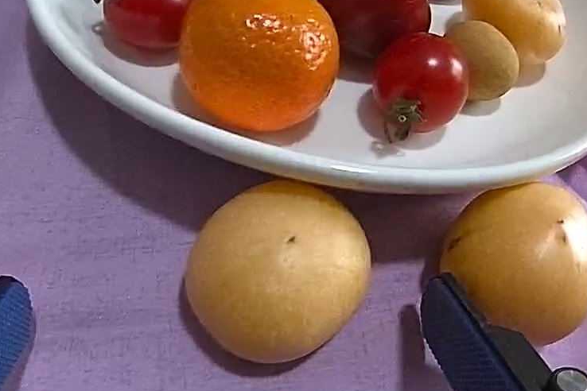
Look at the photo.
> If the frame were rotated by one half-turn, where would the cherry tomato seen at (421,71) sit relative to the tan round fruit seen at (280,261), left or right?
Left.
> For an arm entering from the right edge of the camera's view, which of the cherry tomato seen at (421,71) or the tan round fruit seen at (280,261) is first in line?
The cherry tomato.
